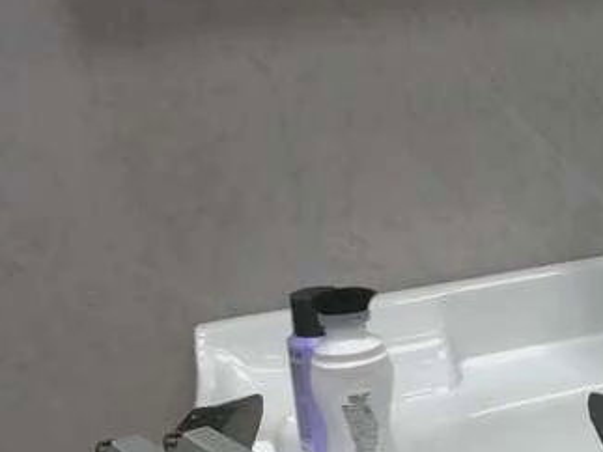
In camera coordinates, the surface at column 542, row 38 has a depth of 24.8 in.
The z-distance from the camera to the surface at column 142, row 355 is 25.3 in.
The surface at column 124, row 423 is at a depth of 25.6 in.
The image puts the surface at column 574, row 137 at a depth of 25.5 in.
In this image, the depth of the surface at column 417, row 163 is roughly 25.1 in.
